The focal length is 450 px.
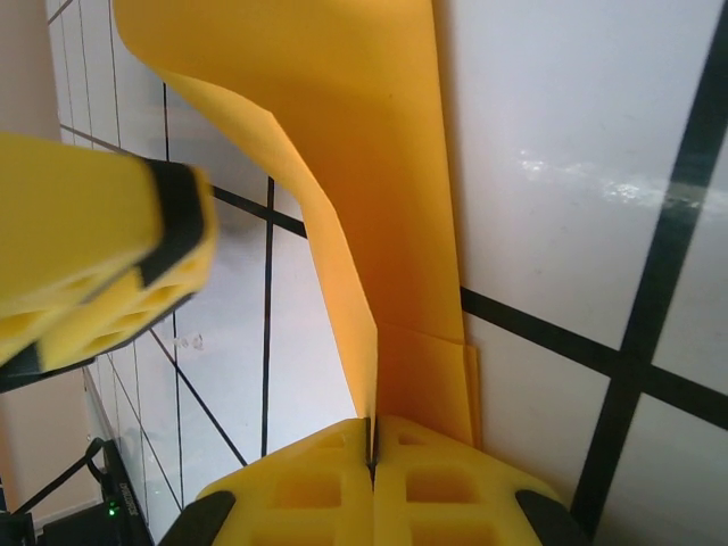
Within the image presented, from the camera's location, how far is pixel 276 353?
0.453 feet

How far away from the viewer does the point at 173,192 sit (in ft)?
0.281

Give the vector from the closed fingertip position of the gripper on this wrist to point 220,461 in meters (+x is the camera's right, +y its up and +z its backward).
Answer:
(-0.065, -0.046, -0.104)

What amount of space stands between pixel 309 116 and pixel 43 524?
47.2 centimetres

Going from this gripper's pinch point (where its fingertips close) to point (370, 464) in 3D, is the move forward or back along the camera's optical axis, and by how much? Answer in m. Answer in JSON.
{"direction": "back", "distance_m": 0.022}

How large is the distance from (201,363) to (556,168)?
0.177 meters

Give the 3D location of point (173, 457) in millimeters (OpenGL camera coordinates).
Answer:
(-114, -108, -267)

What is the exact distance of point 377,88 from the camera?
8.1 centimetres

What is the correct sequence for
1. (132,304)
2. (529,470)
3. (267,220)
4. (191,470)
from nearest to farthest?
(529,470) → (132,304) → (267,220) → (191,470)

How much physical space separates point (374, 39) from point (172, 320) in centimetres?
19.2

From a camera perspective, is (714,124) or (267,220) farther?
(267,220)

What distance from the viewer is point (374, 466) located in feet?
0.229

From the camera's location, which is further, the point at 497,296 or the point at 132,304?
the point at 132,304

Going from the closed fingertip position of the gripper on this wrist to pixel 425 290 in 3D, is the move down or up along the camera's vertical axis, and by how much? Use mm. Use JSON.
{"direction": "up", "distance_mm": 32}

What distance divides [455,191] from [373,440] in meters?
0.045

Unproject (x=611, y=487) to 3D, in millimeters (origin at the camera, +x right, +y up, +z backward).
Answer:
(34, -29, -62)

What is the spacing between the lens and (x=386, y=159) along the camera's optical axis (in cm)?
8.3

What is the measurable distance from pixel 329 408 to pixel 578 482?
0.067 meters

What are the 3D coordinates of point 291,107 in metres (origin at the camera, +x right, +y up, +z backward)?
(-0.015, 0.035, -0.093)

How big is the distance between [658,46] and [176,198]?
79 millimetres

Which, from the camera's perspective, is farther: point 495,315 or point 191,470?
point 191,470

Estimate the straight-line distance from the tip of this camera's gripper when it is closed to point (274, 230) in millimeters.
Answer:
66

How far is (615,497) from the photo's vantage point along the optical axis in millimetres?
61

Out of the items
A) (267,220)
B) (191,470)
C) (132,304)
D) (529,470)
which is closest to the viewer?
(529,470)

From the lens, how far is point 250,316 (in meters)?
0.150

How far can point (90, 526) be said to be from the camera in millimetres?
392

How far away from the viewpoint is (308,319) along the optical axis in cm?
12.1
